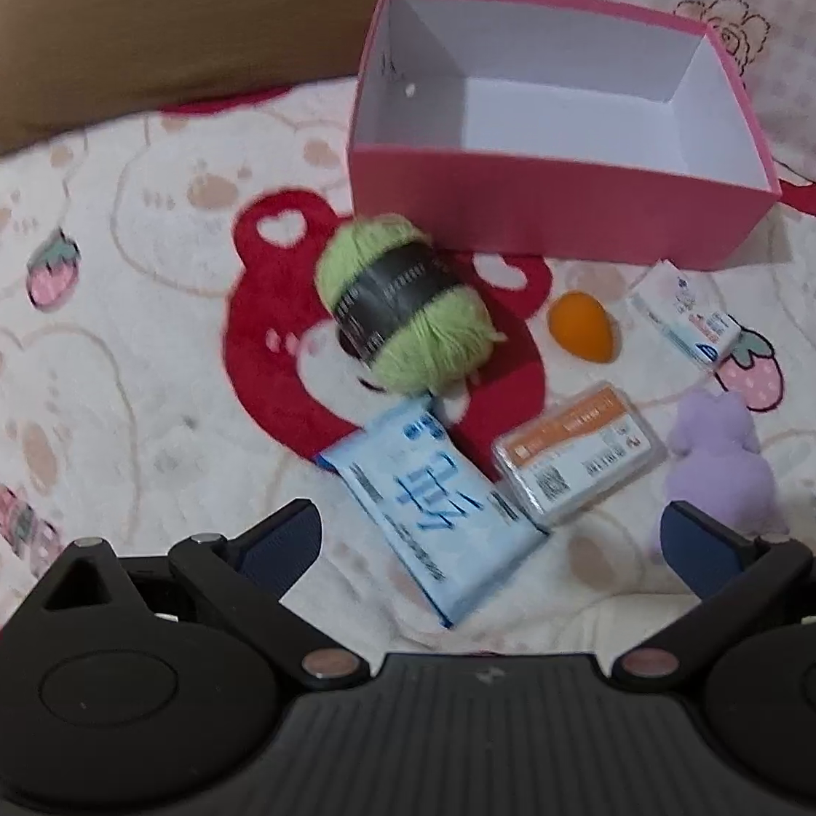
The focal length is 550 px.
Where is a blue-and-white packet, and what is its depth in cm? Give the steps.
Location: (458, 535)
Edges: (372, 420), (499, 584)
Apparent size = √((499 − 372)² + (584 − 420)²) = 207 px
Actual size ≈ 12.2 cm
Depth = focal length × actual size ÷ apparent size = 550 × 12.2 ÷ 207 = 32.4 cm
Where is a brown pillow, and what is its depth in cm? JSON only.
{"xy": [102, 22], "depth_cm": 32.8}
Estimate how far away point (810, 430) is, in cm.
36.2
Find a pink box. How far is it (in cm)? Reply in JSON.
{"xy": [518, 121], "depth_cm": 43.8}
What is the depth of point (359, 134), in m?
0.31
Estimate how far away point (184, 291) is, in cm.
35.5
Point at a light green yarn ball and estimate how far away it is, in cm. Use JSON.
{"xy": [450, 338], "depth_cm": 30.4}
